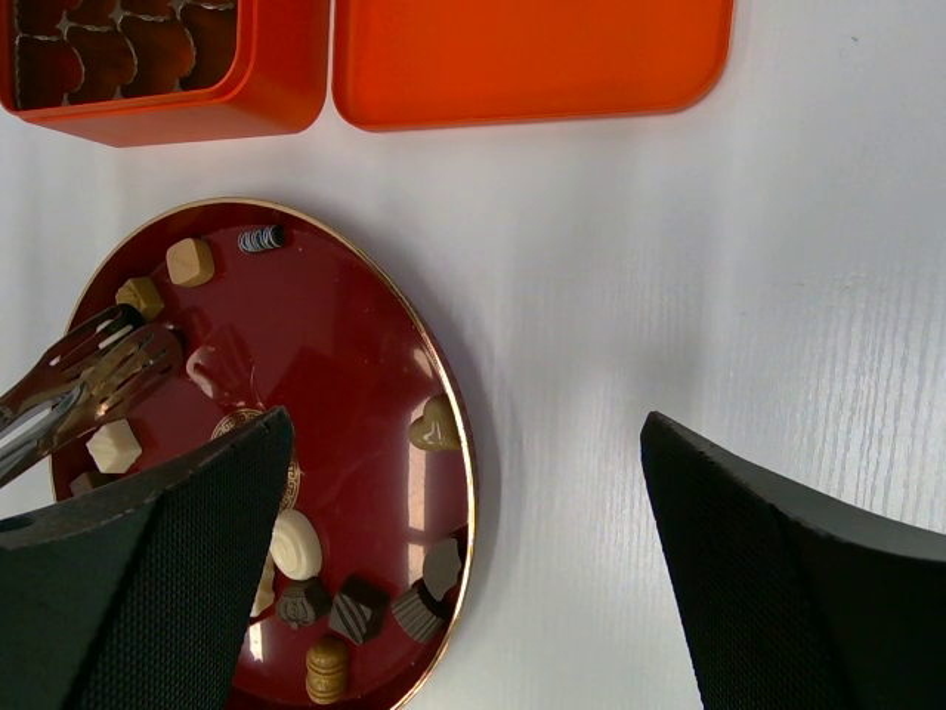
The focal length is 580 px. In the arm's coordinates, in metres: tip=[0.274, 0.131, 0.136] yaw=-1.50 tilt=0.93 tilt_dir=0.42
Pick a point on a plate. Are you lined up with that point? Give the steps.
Plate: at (356, 340)
Spot straight below the gripper: (580, 389)
Gap right in the image ≈ -0.117 m
Gap up in the image ≈ 0.021 m
Image right, in the arm's axes = (cos(yaw), sin(yaw)) = (cos(-1.50), sin(-1.50)) = (0.071, -0.997)
Image up, in the arm's axes = (-sin(yaw), cos(yaw)) = (0.997, 0.071)
Move = gap right × image right + gap up × image up = -0.117 × (0.071, -0.997) + 0.021 × (0.997, 0.071) = (0.013, 0.118) m
New position = tip + move = (0.274, 0.131) + (0.013, 0.118) = (0.287, 0.249) m
Distance to move = √(0.013² + 0.118²) = 0.119 m
Lined up (within 0.02 m)? 0.119 ≥ 0.02, so no
